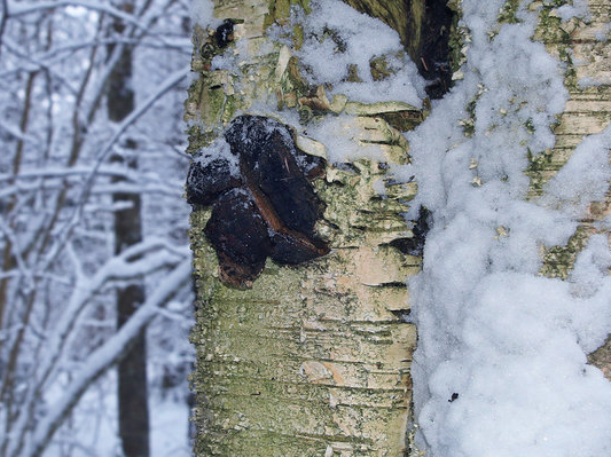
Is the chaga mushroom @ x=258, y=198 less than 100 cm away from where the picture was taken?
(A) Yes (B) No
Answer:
A
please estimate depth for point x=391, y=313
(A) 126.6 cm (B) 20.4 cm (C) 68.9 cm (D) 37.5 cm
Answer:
C
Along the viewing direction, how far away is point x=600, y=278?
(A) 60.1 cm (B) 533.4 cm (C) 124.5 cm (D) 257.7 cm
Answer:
A
